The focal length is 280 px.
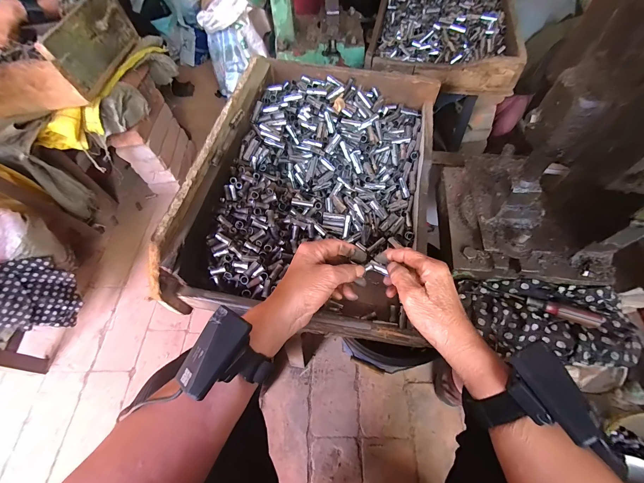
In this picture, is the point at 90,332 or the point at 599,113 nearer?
the point at 599,113

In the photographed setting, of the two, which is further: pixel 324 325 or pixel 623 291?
pixel 623 291

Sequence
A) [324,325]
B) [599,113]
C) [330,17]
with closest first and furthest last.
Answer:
[599,113], [324,325], [330,17]

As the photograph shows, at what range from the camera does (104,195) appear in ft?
3.19

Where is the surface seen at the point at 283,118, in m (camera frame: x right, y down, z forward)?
(-0.068, -0.218, 0.503)

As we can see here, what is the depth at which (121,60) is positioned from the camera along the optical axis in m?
0.78

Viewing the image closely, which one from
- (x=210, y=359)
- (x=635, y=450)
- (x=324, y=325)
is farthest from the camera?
(x=635, y=450)

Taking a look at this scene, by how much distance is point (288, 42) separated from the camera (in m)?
0.70

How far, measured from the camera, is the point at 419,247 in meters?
0.44

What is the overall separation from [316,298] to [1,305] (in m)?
0.78

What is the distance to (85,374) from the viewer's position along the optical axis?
0.76m

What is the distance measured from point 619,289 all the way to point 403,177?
0.52 m

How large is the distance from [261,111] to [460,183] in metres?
0.38

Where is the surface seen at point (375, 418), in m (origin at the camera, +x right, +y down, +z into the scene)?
(0.129, 0.427, 0.682)

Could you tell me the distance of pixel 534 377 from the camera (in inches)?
9.11

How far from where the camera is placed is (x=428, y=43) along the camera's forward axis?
63.5cm

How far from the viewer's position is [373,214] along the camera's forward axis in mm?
483

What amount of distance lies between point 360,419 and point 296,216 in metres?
0.54

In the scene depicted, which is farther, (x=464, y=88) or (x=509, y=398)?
(x=464, y=88)

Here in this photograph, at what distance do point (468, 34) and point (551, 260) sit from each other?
54.9 centimetres

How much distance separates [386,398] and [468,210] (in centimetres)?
50.8

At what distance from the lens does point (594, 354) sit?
14.41 inches

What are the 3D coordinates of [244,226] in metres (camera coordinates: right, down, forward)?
(-0.117, -0.023, 0.431)
